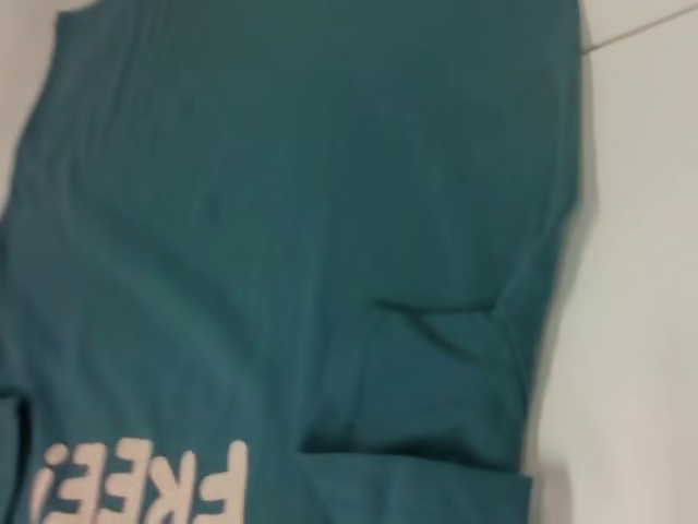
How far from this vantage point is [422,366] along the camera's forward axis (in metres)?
0.298

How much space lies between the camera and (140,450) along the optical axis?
38.2cm

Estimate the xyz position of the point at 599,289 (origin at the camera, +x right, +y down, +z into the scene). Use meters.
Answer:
(0.098, 0.010, 0.268)

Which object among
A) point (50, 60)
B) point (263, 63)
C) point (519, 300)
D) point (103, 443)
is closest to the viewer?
point (519, 300)

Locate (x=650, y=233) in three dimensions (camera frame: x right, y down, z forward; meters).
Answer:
(0.117, -0.013, 0.265)

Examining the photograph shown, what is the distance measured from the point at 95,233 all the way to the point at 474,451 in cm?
35.4

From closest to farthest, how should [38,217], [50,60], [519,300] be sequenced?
1. [519,300]
2. [38,217]
3. [50,60]

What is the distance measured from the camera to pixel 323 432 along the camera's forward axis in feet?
1.034

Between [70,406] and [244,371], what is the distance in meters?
0.150

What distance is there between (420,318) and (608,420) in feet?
0.310

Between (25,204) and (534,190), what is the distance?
0.471 metres

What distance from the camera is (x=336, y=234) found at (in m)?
0.361

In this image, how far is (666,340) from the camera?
0.805ft

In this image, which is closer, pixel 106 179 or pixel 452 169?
pixel 452 169

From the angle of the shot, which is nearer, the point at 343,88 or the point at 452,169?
the point at 452,169

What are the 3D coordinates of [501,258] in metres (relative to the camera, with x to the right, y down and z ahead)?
(0.065, -0.003, 0.297)

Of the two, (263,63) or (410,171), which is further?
(263,63)

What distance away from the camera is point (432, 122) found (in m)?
0.353

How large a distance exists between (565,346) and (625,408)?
1.30 inches

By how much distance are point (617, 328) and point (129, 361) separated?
0.968ft

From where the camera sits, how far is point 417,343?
0.998 ft

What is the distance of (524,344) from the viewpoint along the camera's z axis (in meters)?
0.268

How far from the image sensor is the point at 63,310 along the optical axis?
0.484 meters
